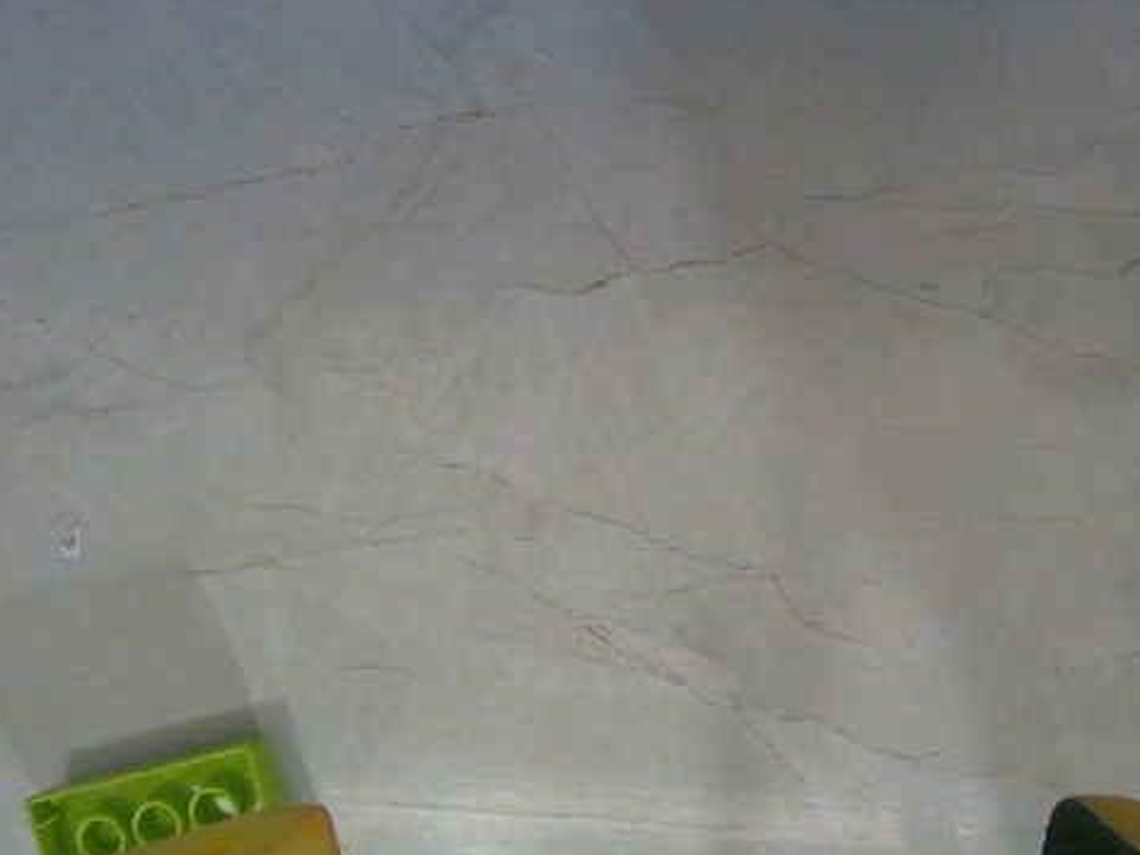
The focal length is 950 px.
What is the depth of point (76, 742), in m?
0.261
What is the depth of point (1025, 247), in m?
0.243
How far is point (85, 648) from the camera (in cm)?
25.9
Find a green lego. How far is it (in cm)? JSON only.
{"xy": [150, 798], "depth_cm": 25.2}
